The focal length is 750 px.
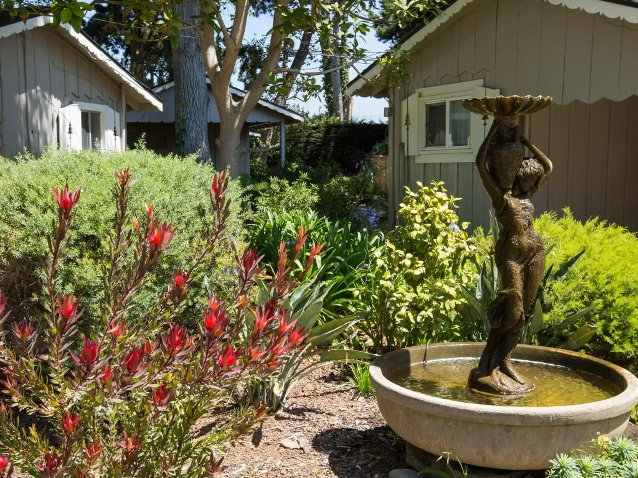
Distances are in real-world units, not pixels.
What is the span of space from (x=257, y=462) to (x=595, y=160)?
19.9 feet

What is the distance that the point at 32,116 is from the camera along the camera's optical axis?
862cm

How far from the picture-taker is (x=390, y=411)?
12.5 feet

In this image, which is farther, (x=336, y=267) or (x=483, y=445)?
(x=336, y=267)

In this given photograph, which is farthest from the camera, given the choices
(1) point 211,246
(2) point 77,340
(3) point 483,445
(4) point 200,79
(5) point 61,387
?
(4) point 200,79

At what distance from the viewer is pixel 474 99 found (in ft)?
12.6

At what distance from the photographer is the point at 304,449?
4.32m

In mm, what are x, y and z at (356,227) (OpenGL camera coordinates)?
(454, 135, -9241)

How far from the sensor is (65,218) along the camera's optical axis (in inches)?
93.6

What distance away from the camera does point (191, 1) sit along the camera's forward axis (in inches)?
390

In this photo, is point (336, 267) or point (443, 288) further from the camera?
point (336, 267)

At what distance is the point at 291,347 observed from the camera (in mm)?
2516

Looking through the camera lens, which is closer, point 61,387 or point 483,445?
point 61,387

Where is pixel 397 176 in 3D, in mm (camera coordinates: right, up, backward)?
(966, 771, -9380)

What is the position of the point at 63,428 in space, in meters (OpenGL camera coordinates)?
(-0.72, -0.54, -2.09)

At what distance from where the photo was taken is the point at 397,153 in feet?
30.9

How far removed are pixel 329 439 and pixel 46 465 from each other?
8.51 feet

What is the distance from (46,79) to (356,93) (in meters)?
3.93

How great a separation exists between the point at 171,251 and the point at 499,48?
4.80m

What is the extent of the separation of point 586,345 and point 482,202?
3.02 meters

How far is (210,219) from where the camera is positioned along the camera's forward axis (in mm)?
4938

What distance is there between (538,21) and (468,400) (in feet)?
15.9

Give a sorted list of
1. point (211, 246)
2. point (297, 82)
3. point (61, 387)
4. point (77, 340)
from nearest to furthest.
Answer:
1. point (61, 387)
2. point (211, 246)
3. point (77, 340)
4. point (297, 82)
